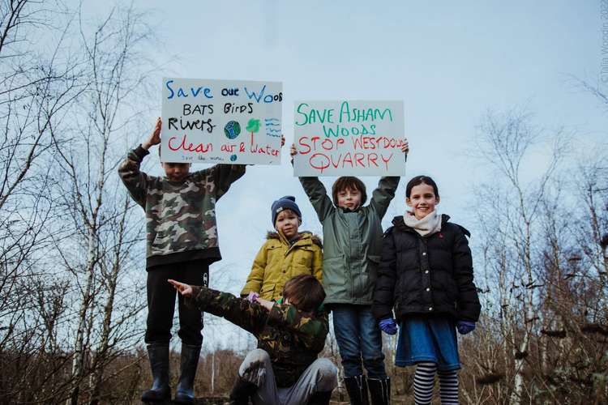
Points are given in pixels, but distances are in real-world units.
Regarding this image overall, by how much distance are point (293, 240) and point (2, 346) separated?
7.61ft

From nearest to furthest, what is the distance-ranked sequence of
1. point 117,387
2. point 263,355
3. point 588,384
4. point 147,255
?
point 588,384 < point 263,355 < point 147,255 < point 117,387

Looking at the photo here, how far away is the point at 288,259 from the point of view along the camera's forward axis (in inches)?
173

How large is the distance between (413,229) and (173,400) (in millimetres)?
2212

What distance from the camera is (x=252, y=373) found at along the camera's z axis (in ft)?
11.3

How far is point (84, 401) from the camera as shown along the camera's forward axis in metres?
6.34

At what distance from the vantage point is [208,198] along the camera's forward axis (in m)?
4.34

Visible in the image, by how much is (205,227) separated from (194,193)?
0.35 metres

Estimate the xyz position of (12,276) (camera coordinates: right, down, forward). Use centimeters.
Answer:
(-222, 56, 402)

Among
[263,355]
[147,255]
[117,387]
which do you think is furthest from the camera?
[117,387]

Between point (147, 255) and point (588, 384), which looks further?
point (147, 255)

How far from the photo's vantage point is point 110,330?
5039 mm

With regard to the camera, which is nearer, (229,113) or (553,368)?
(553,368)

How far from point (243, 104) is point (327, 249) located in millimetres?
1480

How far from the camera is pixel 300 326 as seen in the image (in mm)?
3502

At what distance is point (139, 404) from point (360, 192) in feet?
18.6

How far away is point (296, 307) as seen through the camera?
3617mm

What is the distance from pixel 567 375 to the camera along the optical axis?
3191 mm

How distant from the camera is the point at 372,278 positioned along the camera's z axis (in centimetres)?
427

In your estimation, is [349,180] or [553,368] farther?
[349,180]

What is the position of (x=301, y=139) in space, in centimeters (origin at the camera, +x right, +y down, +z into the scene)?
(-2, -58, 485)

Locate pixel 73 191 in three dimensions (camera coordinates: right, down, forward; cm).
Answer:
(-346, -16, 792)

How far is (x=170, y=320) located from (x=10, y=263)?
1346 mm
